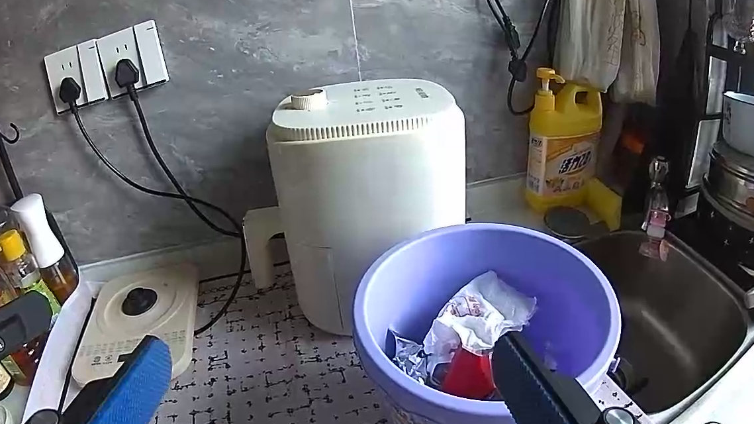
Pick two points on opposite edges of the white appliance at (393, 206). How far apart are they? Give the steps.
Actual span ~ 19.0 cm
Edges: (278, 206), (465, 206)
Apparent span = 465 - 278 = 187 px
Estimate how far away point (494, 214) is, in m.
0.65
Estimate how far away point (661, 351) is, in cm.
48.2
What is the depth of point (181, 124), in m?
0.53
